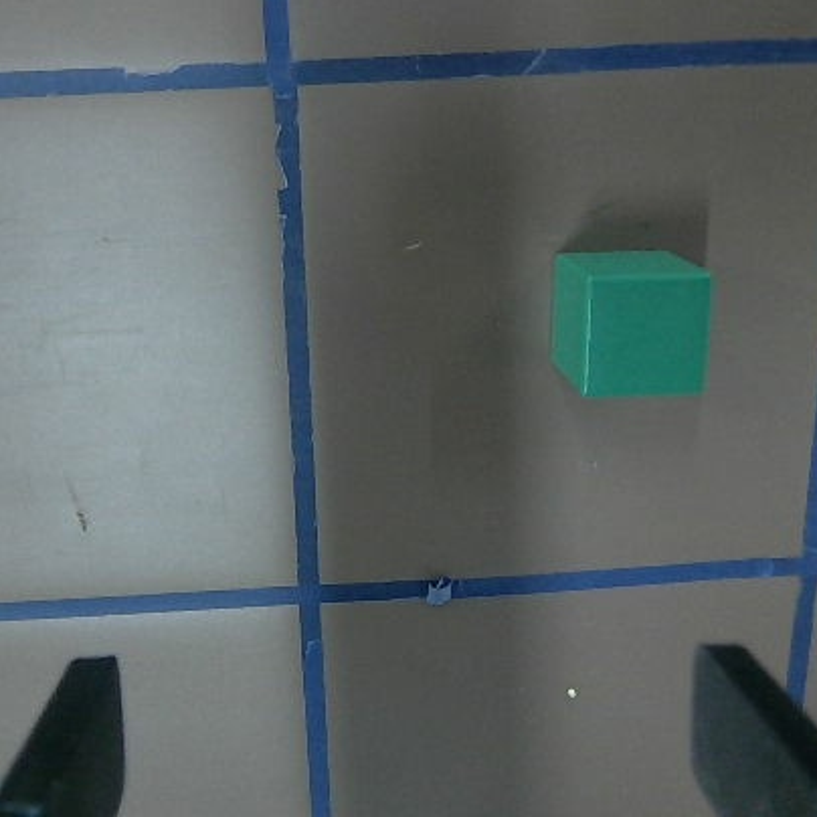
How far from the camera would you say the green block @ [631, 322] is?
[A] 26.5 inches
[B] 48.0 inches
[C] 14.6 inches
C
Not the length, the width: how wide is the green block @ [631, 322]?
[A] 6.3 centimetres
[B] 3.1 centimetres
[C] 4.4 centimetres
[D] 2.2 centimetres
A
